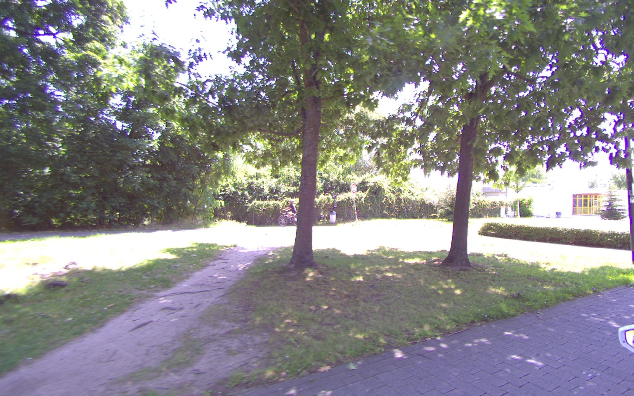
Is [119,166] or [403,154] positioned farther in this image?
[119,166]

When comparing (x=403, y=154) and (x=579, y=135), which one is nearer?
(x=579, y=135)

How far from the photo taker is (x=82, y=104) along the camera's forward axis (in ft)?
40.4

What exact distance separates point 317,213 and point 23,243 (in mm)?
15548

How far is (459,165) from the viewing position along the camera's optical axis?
24.5ft

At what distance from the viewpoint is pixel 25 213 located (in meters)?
12.3

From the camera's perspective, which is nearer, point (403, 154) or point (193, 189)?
point (403, 154)

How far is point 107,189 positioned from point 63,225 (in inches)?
86.6

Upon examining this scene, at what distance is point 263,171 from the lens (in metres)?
25.4

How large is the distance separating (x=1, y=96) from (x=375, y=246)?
14.2 m

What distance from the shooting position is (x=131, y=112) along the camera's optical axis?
13.6 m

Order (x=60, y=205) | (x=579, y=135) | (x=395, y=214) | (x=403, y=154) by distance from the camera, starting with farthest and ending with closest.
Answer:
(x=395, y=214), (x=60, y=205), (x=403, y=154), (x=579, y=135)

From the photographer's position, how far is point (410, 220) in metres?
20.1

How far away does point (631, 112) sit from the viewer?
268 inches

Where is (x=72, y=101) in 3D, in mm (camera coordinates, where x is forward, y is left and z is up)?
(12076, 9166, 3535)

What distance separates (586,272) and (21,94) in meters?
18.9

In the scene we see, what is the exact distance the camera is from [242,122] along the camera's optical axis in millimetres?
6206

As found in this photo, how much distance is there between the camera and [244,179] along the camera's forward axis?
24.0m

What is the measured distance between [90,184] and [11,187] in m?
2.41

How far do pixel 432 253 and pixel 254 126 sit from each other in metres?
5.52

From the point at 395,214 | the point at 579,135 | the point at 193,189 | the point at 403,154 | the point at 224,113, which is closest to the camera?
the point at 224,113

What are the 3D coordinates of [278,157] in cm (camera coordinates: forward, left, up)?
(1030, 128, 129)

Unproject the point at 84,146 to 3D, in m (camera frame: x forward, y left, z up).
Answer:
(12.97, 9.37, 2.08)
